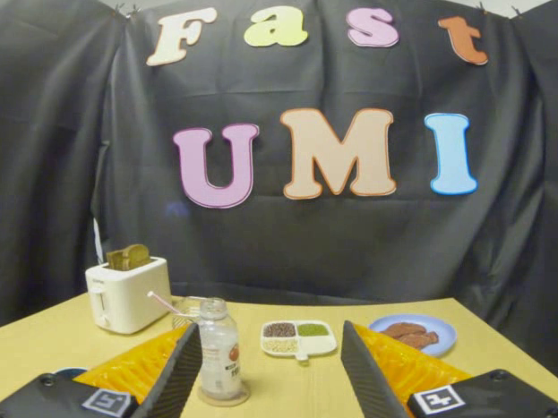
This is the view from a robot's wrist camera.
### Depth to the bottle at <218, 350>, please. Reply in plain English.
The camera sees the bottle at <218, 350> at a depth of 0.318 m.

### Please tell me the depth of the white compartment tray at <299, 337> as seen from the camera. Reply in plain English.
The white compartment tray at <299, 337> sits 0.512 m from the camera.

### Can you tell how far the round blue plate at <442, 330> is from the camera? Reply in plain English.
The distance between the lens and the round blue plate at <442, 330> is 0.489 m.

### what is distance of the surface at <433, 315> to the camera
Reply in plain English.
Along the camera's viewing axis, the surface at <433, 315> is 0.603 m out.

### Report the depth value at the surface at <521, 200>. Reply in plain English.
Along the camera's viewing axis, the surface at <521, 200> is 0.716 m out.

### Are the camera and the surface at <136, 38> separated by more than 0.7 m? (Y/N)
Y

### How far away does the surface at <272, 292> sit from the point where this was shot? Reply in plain English.
From where the picture was taken, the surface at <272, 292> is about 0.897 m away.

